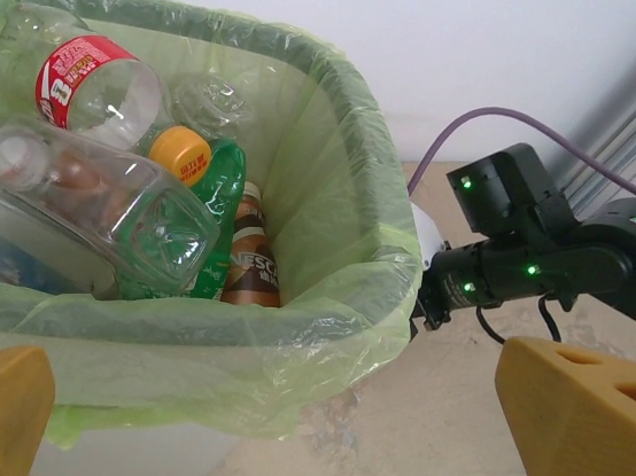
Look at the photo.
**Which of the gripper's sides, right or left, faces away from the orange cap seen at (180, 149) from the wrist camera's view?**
Right.

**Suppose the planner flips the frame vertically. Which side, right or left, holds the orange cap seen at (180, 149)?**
Left.

